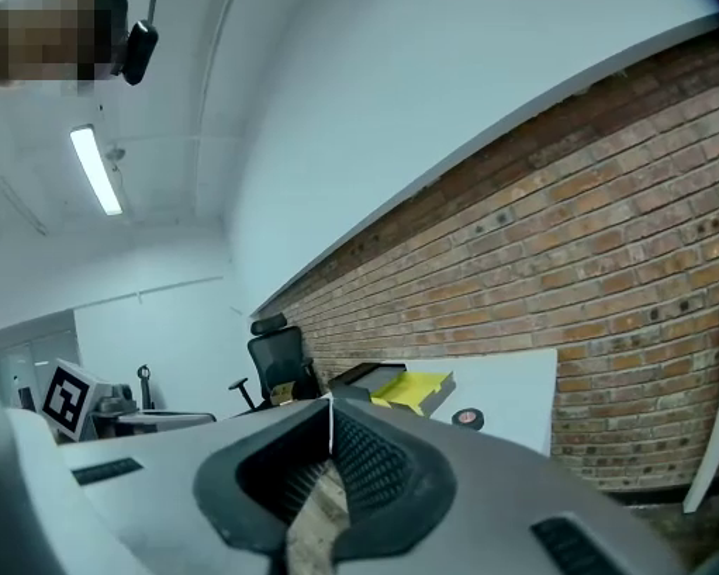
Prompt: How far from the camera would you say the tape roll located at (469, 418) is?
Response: 41.1 centimeters.

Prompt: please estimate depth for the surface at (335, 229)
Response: Somewhere near 102.5 centimeters.

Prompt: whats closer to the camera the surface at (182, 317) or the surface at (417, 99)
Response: The surface at (417, 99) is nearer.

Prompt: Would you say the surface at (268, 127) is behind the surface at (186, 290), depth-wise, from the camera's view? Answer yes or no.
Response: No.

